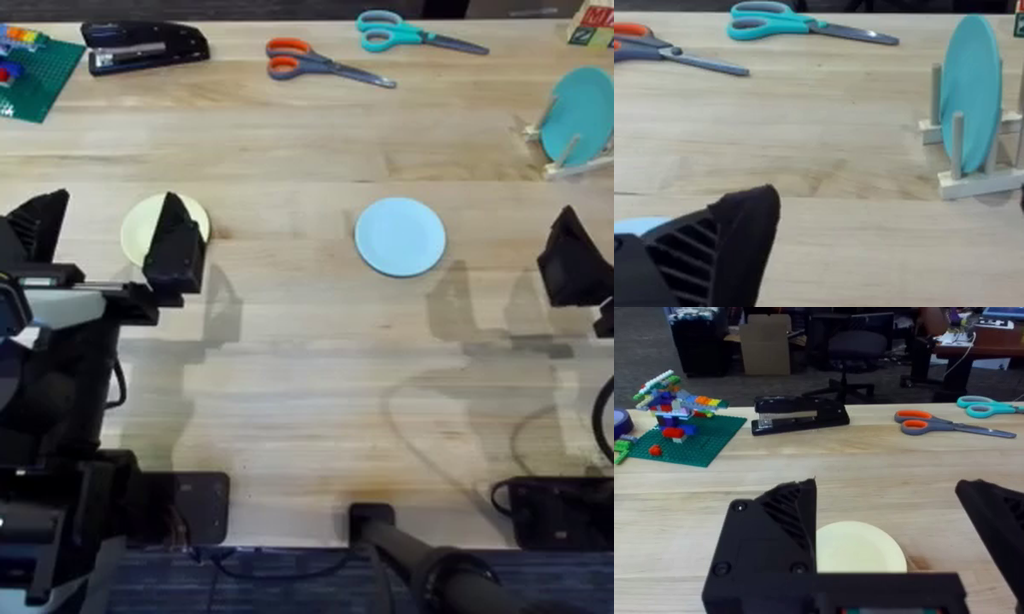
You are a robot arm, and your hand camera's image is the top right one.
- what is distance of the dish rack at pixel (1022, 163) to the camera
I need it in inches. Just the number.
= 15.0
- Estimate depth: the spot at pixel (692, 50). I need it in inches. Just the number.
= 23.9
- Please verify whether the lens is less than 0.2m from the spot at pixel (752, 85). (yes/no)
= no
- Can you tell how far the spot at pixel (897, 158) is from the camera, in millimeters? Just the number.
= 432
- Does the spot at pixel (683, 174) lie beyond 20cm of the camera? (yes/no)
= yes
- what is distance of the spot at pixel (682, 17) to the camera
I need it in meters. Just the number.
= 0.671
